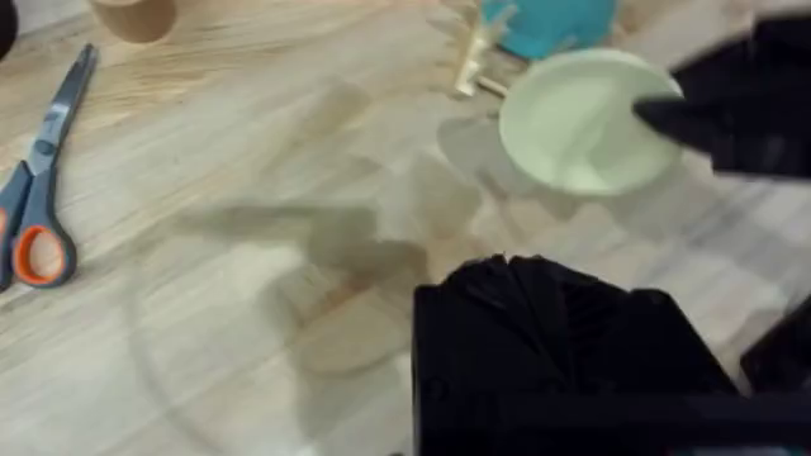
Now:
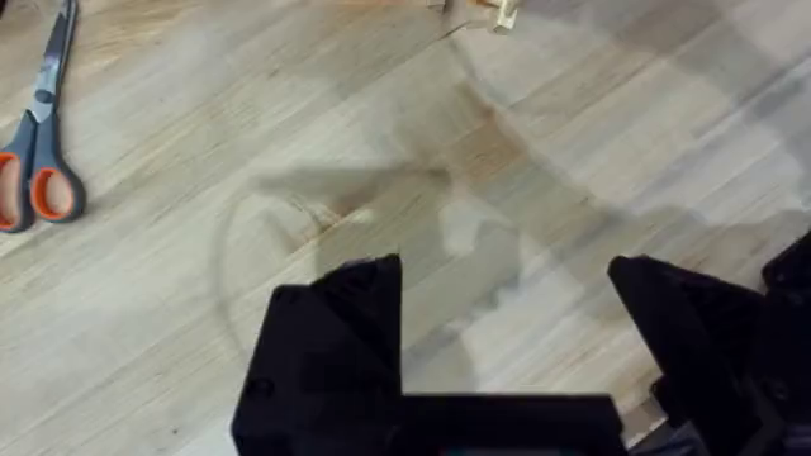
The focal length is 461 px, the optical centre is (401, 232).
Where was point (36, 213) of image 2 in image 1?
[15, 275]
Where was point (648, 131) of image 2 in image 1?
[642, 225]
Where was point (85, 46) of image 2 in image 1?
[99, 97]
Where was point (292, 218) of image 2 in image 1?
[303, 292]
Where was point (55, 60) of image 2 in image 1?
[63, 109]
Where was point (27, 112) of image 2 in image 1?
[22, 162]
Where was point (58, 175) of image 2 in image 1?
[48, 234]
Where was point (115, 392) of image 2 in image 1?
out of view
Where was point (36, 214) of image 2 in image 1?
[15, 277]
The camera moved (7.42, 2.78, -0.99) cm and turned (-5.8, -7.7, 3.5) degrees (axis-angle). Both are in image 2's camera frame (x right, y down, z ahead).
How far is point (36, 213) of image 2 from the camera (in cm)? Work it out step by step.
Match in image 1: (15, 275)
Lens distortion: small
With the camera's turn undone = (15, 275) rotated by (5.8, 7.7, -3.5) degrees = (114, 246)
Shift in x = 114 - 36 = 78 px
Pixels from centre = 114 - 401 = -287 px
Depth = (focal length * move right - pixels from centre * move ahead) / shift = (461 * 7.42 - (-287) * (-0.99)) / 78 = (3420.62 - 284.13) / 78 = 3136.49 / 78 = 40.2 cm
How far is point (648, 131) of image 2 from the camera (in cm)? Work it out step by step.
Match in image 1: (642, 225)
Lens distortion: small
With the camera's turn undone = (642, 225) rotated by (5.8, 7.7, -3.5) degrees = (728, 157)
Shift in x = 728 - 648 = 80 px
Pixels from centre = 728 - 401 = 327 px
Depth = (focal length * move right - pixels from centre * move ahead) / shift = (461 * 7.42 - 327 * (-0.99)) / 80 = (3420.62 - (-323.73)) / 80 = 3744.35 / 80 = 46.8 cm
